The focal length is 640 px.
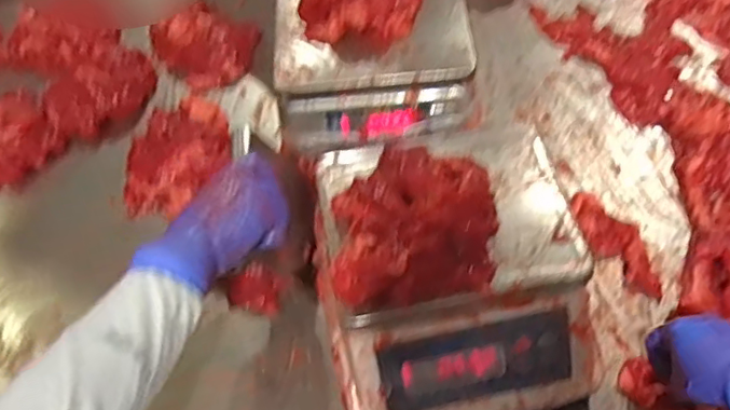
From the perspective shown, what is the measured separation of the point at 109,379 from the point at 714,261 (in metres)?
0.556

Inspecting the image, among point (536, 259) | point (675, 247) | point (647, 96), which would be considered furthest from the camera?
point (647, 96)

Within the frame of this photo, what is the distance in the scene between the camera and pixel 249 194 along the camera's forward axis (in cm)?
57.9

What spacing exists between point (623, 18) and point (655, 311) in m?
0.431

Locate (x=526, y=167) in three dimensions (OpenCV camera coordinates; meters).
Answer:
(0.146, -0.034, 0.571)

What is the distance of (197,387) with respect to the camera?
63.8 centimetres

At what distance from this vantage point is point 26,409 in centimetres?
39.0

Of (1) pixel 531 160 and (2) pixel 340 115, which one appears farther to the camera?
(2) pixel 340 115

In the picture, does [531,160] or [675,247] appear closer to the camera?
[531,160]

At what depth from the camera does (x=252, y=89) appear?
866 mm

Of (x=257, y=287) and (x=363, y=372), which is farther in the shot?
(x=257, y=287)

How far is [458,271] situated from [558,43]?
0.481 m

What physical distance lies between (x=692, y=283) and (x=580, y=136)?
225mm

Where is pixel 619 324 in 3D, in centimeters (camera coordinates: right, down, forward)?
(25.5, 11.9, 62.3)

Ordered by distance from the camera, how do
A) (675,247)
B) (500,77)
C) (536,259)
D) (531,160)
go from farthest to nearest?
1. (500,77)
2. (675,247)
3. (531,160)
4. (536,259)

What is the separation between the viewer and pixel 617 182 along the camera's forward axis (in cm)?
72.3

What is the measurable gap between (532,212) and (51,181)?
0.605 metres

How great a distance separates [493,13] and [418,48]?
223 millimetres

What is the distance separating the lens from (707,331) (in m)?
0.510

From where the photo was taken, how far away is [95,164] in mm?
847

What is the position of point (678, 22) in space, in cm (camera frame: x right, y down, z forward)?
(41.8, -24.4, 83.4)

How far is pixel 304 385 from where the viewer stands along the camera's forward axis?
2.062 ft

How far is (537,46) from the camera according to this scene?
85.4 centimetres
